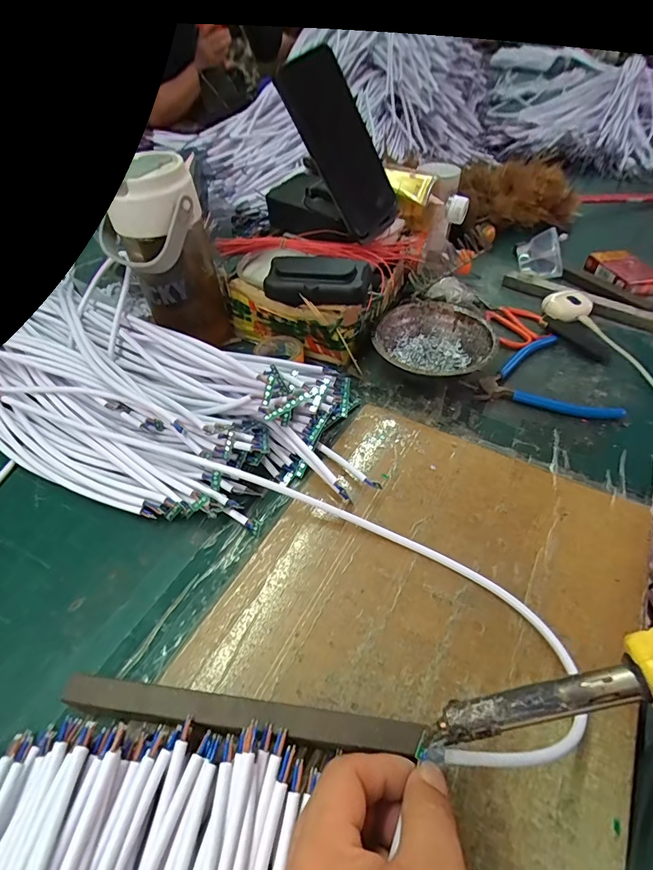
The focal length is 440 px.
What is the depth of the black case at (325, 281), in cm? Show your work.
Edge pixels: (263, 281), (373, 281)
Actual span parallel to the image plane ≈ 11.2 cm
Span in pixels = 373 − 263 = 110 px
Depth = focal length × actual span ÷ span in pixels = 440 × 11.2 ÷ 110 = 44.8 cm
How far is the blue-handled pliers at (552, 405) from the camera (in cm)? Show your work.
Edge pixels: (469, 384), (626, 415)
Actual span parallel to the image plane ≈ 16.7 cm
Span in pixels = √((626 − 469)² + (415 − 384)²) = 160 px
Depth = focal length × actual span ÷ span in pixels = 440 × 16.7 ÷ 160 = 45.9 cm
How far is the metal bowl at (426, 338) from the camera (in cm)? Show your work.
Edge pixels: (371, 340), (496, 340)
Actual span parallel to the image plane ≈ 13.4 cm
Span in pixels = 496 − 371 = 125 px
Depth = focal length × actual span ÷ span in pixels = 440 × 13.4 ÷ 125 = 47.2 cm
